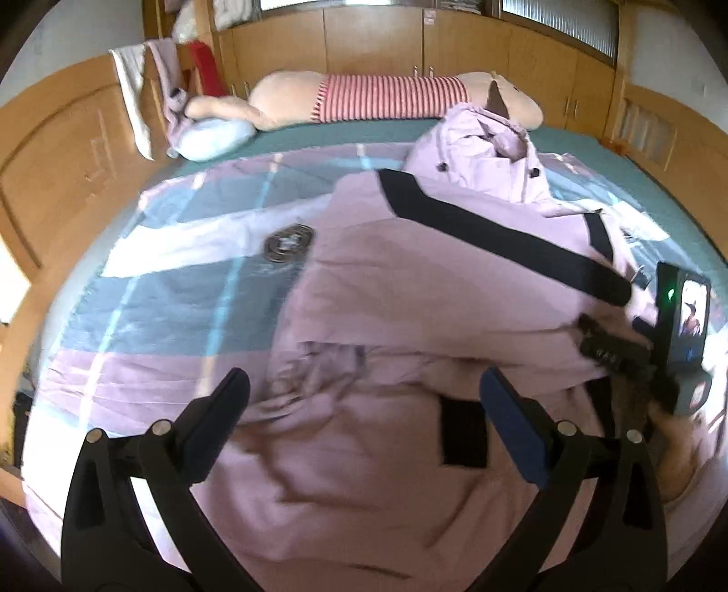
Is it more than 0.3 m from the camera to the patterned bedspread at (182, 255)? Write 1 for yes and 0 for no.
1
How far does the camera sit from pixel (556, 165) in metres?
0.587 m
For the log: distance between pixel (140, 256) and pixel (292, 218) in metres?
0.308 m
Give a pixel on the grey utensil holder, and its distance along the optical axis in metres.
grey utensil holder not found
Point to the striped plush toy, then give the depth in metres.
(364, 98), 0.795 m
